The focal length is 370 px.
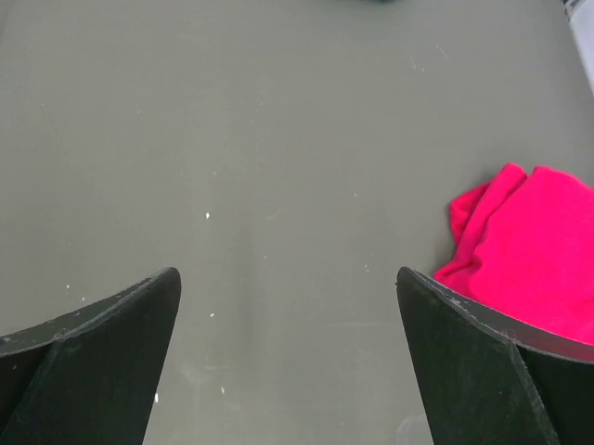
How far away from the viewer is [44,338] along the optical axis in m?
0.08

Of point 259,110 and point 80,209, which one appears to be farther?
point 259,110

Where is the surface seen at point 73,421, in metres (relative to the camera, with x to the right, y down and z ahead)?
(-0.048, 0.042, 0.077)

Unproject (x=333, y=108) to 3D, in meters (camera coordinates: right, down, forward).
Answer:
(0.046, -0.146, 0.455)

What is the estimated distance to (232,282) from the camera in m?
0.38

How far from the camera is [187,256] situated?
1.259 feet

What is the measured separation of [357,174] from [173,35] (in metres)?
0.30

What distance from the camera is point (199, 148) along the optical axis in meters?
0.42

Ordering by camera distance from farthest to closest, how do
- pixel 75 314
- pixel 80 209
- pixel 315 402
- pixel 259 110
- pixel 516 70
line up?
1. pixel 516 70
2. pixel 259 110
3. pixel 80 209
4. pixel 315 402
5. pixel 75 314

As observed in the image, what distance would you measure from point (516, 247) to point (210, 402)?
0.34 m

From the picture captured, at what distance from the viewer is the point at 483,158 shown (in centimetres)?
45.0

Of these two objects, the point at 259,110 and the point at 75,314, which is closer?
the point at 75,314

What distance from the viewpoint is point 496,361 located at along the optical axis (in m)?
0.08

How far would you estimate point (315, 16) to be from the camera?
1.638 feet

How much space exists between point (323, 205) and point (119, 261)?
8.91 inches

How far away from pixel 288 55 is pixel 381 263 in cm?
29.5

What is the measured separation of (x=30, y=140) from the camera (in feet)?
1.35
